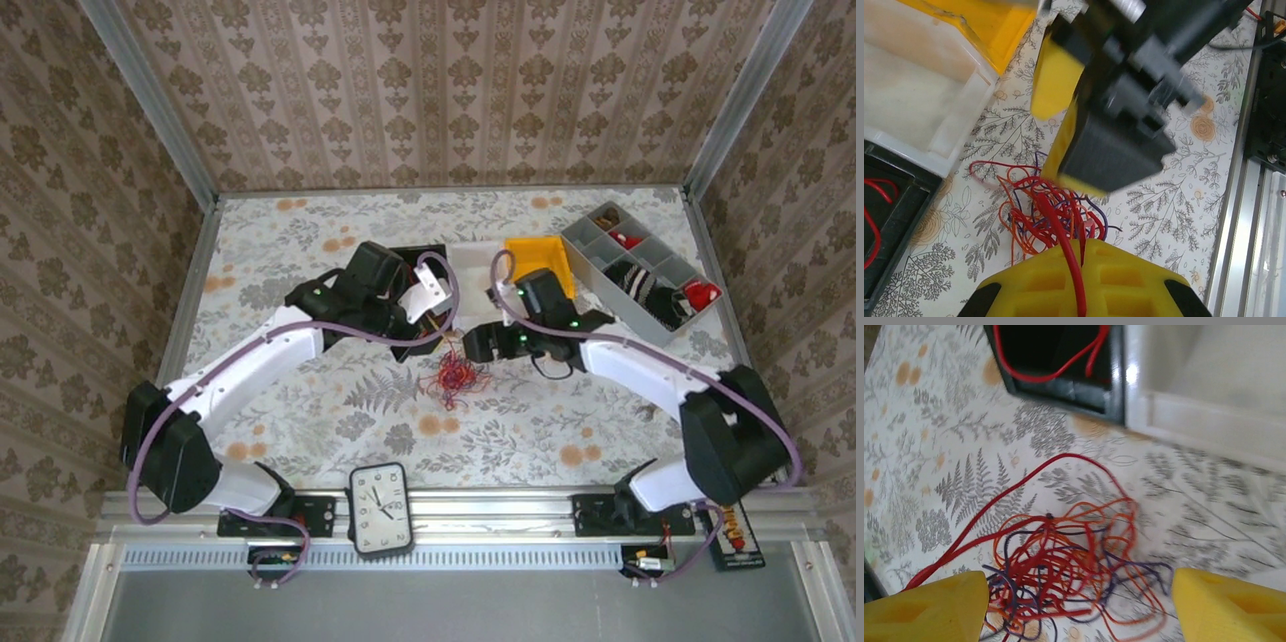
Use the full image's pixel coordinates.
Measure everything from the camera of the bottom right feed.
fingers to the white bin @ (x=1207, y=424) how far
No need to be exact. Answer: 10cm
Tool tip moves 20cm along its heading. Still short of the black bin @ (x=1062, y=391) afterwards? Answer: no
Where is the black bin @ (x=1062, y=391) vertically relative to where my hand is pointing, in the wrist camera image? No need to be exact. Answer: up: 5cm
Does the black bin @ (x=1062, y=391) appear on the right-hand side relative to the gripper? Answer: no
